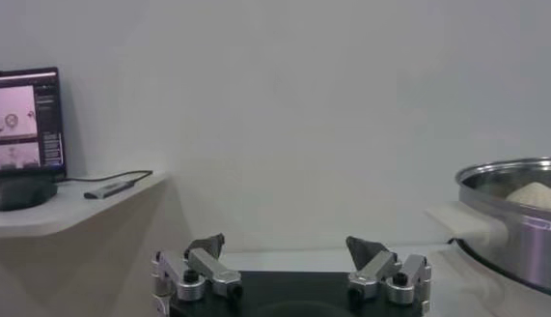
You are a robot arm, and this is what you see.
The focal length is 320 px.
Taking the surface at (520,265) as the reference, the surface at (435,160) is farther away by 39.1 centimetres.
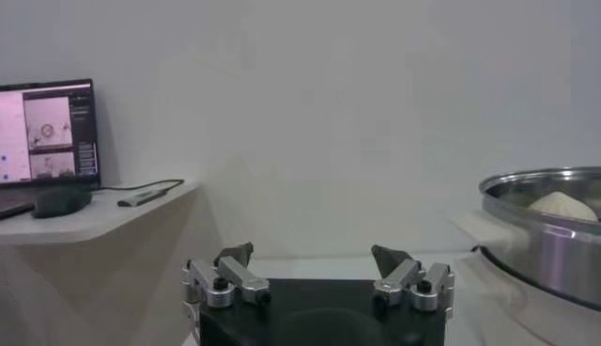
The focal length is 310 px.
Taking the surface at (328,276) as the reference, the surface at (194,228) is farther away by 13.3 centimetres.
